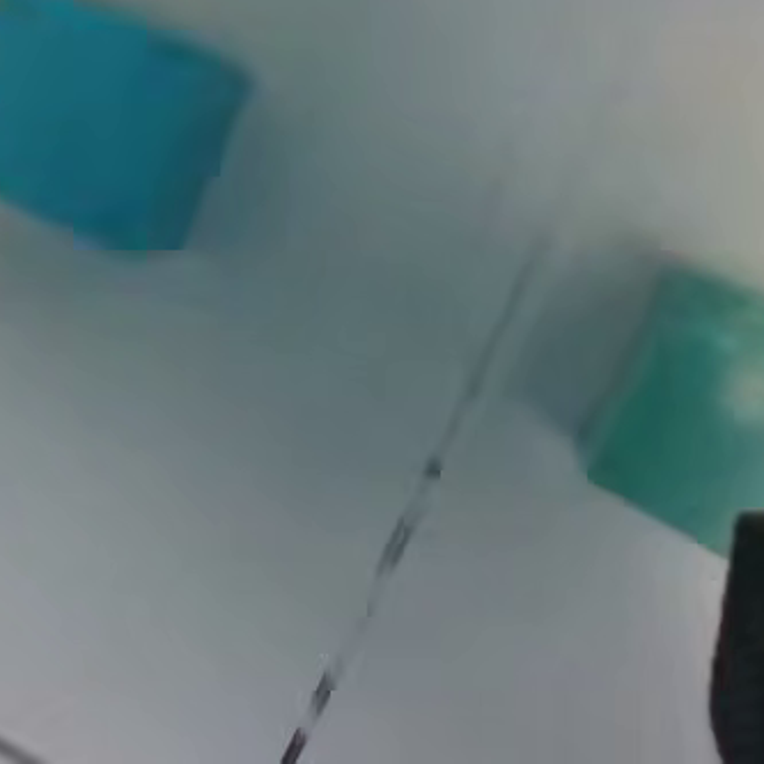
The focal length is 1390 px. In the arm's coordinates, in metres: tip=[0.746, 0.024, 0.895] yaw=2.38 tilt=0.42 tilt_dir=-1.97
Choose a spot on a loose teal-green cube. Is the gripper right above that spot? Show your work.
Loose teal-green cube: pixel (749, 409)
Where the gripper would land: (363, 370)
Offset right in the picture ≈ 0.061 m
Offset up in the picture ≈ 0.000 m
Picture right, in the arm's axes = (cos(yaw), sin(yaw)) = (cos(2.38), sin(2.38)) = (-0.724, 0.690)
Picture up, in the arm's axes = (-sin(yaw), cos(yaw)) = (-0.690, -0.724)
Move = offset right × picture right + offset up × picture up = 0.061 × (-0.724, 0.690) + 0.000 × (-0.690, -0.724) = (-0.044, 0.042) m
New position = tip + move = (0.746, 0.024) + (-0.044, 0.042) = (0.702, 0.066) m
Distance to move = √((-0.044)² + 0.042²) = 0.061 m
Lined up (within 0.02 m)? 0.061 ≥ 0.02, so no
